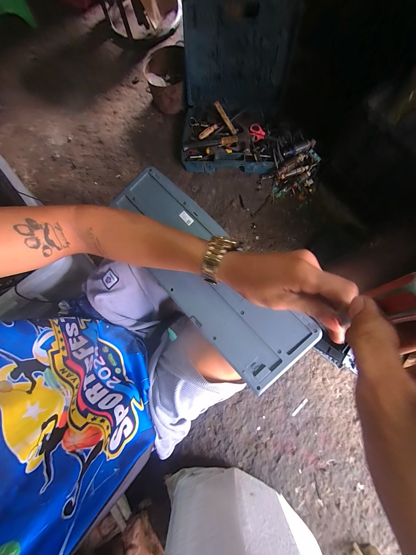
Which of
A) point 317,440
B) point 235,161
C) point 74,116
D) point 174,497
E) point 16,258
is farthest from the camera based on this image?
point 74,116

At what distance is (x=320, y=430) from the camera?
662 mm

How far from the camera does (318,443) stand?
65.2 centimetres

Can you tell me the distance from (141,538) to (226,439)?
0.319m

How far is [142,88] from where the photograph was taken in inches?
38.20

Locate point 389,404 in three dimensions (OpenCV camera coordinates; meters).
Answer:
(0.079, 0.055, 0.085)

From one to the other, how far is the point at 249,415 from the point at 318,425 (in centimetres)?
23.4

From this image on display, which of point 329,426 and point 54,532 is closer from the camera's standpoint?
point 54,532

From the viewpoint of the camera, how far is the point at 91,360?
31.6cm

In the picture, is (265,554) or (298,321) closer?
(298,321)

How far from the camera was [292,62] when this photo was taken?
0.768 m

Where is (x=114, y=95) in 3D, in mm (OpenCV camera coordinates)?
(-443, -858, 926)

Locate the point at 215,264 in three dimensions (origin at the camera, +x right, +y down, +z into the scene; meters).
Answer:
(0.009, -0.016, 0.234)

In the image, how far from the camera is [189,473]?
2.023ft

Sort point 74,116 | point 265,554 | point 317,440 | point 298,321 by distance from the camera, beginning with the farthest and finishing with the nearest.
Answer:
point 74,116, point 317,440, point 265,554, point 298,321

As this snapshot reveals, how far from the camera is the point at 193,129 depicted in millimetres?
901

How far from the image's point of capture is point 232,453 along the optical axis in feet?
2.135

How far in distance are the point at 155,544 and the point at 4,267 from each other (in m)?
0.781

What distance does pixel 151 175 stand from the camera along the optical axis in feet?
1.254

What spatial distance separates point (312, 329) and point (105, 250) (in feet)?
1.097

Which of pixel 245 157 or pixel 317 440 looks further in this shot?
pixel 245 157

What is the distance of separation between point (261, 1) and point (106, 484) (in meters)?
1.217

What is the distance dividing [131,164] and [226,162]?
42.6 centimetres
